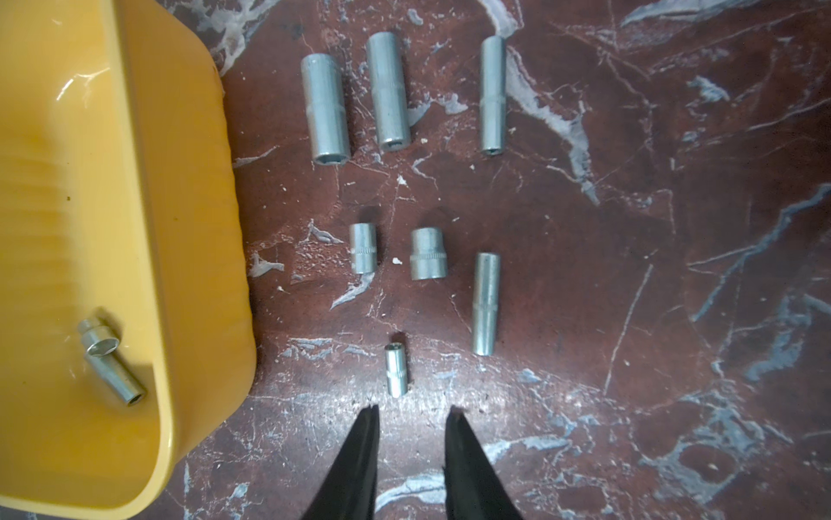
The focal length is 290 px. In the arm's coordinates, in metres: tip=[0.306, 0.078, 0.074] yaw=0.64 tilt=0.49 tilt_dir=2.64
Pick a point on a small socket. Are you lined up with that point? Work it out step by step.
Small socket: pixel (397, 372)
Going straight down, the gripper lands at: (436, 354)
Error right in the image ~ -0.020 m
Error up in the image ~ -0.008 m
Image right, in the arm's axes = (cos(yaw), sin(yaw)) = (cos(0.64), sin(0.64)) = (0.802, 0.597)
Image up, in the arm's axes = (-sin(yaw), cos(yaw)) = (-0.597, 0.802)
Move = error right * image right + error up * image up = -0.020 * (0.802, 0.597) + (-0.008) * (-0.597, 0.802) = (-0.011, -0.018) m
Target = tip + move = (0.306, 0.078) + (-0.011, -0.018) = (0.295, 0.060) m
Distance to move = sqrt((-0.011)**2 + (-0.018)**2) = 0.021 m
Lined up (within 0.02 m)? 0.021 >= 0.02, so no
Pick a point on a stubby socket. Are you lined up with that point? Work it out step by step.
Stubby socket: pixel (100, 337)
Going straight down, the gripper lands at: (436, 354)
Error right in the image ~ -0.227 m
Error up in the image ~ -0.003 m
Image right, in the arm's axes = (cos(yaw), sin(yaw)) = (cos(0.64), sin(0.64)) = (0.802, 0.597)
Image up, in the arm's axes = (-sin(yaw), cos(yaw)) = (-0.597, 0.802)
Move = error right * image right + error up * image up = -0.227 * (0.802, 0.597) + (-0.003) * (-0.597, 0.802) = (-0.180, -0.138) m
Target = tip + move = (0.306, 0.078) + (-0.180, -0.138) = (0.126, -0.060) m
Distance to move = sqrt((-0.180)**2 + (-0.138)**2) = 0.227 m
Lined up (within 0.02 m)? 0.227 >= 0.02, so no
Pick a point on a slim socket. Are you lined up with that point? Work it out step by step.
Slim socket: pixel (123, 382)
Going straight down, the gripper lands at: (436, 354)
Error right in the image ~ -0.212 m
Error up in the image ~ -0.033 m
Image right, in the arm's axes = (cos(yaw), sin(yaw)) = (cos(0.64), sin(0.64)) = (0.802, 0.597)
Image up, in the arm's axes = (-sin(yaw), cos(yaw)) = (-0.597, 0.802)
Move = error right * image right + error up * image up = -0.212 * (0.802, 0.597) + (-0.033) * (-0.597, 0.802) = (-0.150, -0.153) m
Target = tip + move = (0.306, 0.078) + (-0.150, -0.153) = (0.156, -0.075) m
Distance to move = sqrt((-0.150)**2 + (-0.153)**2) = 0.214 m
Lined up (within 0.02 m)? 0.214 >= 0.02, so no
